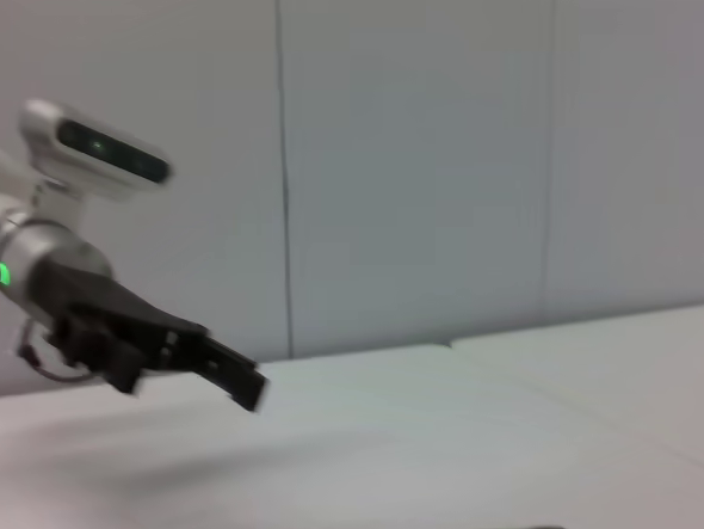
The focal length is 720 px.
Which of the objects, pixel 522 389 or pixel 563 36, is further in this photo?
pixel 563 36

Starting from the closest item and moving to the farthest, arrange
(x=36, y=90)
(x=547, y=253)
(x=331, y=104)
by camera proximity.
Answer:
(x=36, y=90)
(x=331, y=104)
(x=547, y=253)

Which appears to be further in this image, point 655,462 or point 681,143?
point 681,143

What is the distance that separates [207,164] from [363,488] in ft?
1.452

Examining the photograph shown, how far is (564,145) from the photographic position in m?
1.024

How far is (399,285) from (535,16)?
40.4cm

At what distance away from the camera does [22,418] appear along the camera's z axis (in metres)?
0.708

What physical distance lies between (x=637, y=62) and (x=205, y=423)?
0.787 meters

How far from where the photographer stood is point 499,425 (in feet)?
2.210

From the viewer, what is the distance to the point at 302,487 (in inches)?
22.04

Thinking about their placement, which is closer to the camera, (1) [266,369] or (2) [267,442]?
(2) [267,442]

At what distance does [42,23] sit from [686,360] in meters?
0.811

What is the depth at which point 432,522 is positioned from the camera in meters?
0.495

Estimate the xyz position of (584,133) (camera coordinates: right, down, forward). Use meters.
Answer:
(0.330, -0.187, 1.032)

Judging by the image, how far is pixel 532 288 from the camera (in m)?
1.045

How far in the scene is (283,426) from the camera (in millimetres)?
681

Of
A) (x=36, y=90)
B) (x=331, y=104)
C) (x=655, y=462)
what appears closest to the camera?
(x=655, y=462)

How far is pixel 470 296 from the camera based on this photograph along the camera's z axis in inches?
39.65

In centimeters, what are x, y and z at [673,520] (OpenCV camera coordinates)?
(21.9, 17.4, 49.6)

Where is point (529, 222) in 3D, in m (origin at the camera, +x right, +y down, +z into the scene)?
(0.251, -0.059, 1.024)

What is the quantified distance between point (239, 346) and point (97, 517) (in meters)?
0.379

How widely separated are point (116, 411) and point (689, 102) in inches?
35.85

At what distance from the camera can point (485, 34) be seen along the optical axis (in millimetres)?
947
